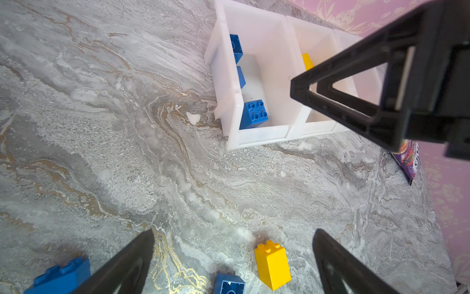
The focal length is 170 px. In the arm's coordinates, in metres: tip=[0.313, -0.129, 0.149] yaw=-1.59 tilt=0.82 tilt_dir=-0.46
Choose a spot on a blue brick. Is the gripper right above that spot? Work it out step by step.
Blue brick: pixel (229, 284)
Spot straight below the gripper: (187, 212)
Gap right in the picture ≈ 0.052 m
Gap up in the picture ≈ -0.078 m
Picture right, in the arm's axes = (cos(yaw), sin(yaw)) = (cos(-1.59), sin(-1.59)) = (-0.019, -1.000)
Picture up, in the arm's axes = (-sin(yaw), cos(yaw)) = (1.000, -0.019)
Move = gap right × picture right + gap up × picture up = 0.052 × (-0.019, -1.000) + (-0.078) × (1.000, -0.019) = (-0.079, -0.051) m
Target = tip + move = (0.313, -0.129) + (-0.079, -0.051) = (0.234, -0.180) m
Distance to move = √((-0.079)² + (-0.051)²) = 0.094 m
Lined up (within 0.02 m)? 0.094 ≥ 0.02, so no
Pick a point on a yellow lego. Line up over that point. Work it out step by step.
Yellow lego: pixel (270, 252)
Spot straight below the gripper: (187, 212)
Gap right in the picture ≈ 0.107 m
Gap up in the picture ≈ -0.050 m
Picture right, in the arm's axes = (cos(yaw), sin(yaw)) = (cos(-1.59), sin(-1.59)) = (-0.019, -1.000)
Picture up, in the arm's axes = (-sin(yaw), cos(yaw)) = (1.000, -0.019)
Move = gap right × picture right + gap up × picture up = 0.107 × (-0.019, -1.000) + (-0.050) × (1.000, -0.019) = (-0.052, -0.106) m
Target = tip + move = (0.313, -0.129) + (-0.052, -0.106) = (0.261, -0.235) m
Distance to move = √((-0.052)² + (-0.106)²) = 0.118 m
Lined up before the move (within 0.02 m)? 0.118 ≥ 0.02, so no
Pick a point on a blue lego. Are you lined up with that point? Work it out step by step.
Blue lego: pixel (255, 115)
Spot straight below the gripper: (187, 212)
Gap right in the picture ≈ 0.083 m
Gap up in the picture ≈ 0.126 m
Picture right, in the arm's axes = (cos(yaw), sin(yaw)) = (cos(-1.59), sin(-1.59)) = (-0.019, -1.000)
Picture up, in the arm's axes = (-sin(yaw), cos(yaw)) = (1.000, -0.019)
Move = gap right × picture right + gap up × picture up = 0.083 × (-0.019, -1.000) + 0.126 × (1.000, -0.019) = (0.124, -0.085) m
Target = tip + move = (0.313, -0.129) + (0.124, -0.085) = (0.437, -0.214) m
Distance to move = √(0.124² + (-0.085)²) = 0.150 m
Lined up (within 0.02 m)? 0.150 ≥ 0.02, so no
